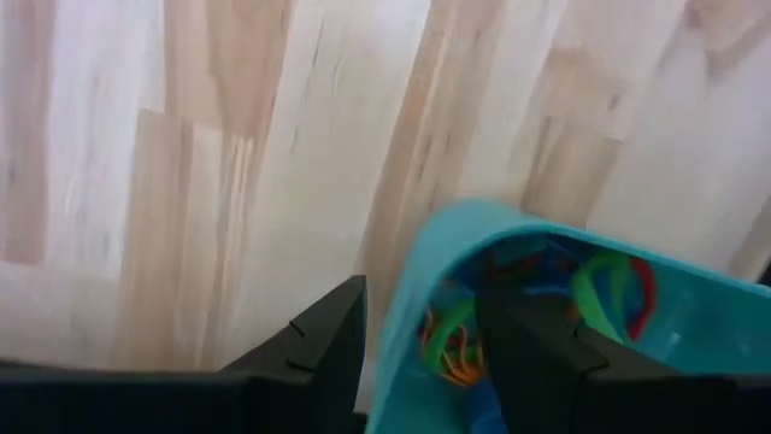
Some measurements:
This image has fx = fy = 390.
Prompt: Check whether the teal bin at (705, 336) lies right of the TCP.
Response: yes

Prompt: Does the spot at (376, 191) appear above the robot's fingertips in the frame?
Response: Yes.

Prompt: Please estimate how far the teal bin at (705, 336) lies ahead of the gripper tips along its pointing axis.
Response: Approximately 0.055 m.

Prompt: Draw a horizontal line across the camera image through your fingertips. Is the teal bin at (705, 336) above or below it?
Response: Below.

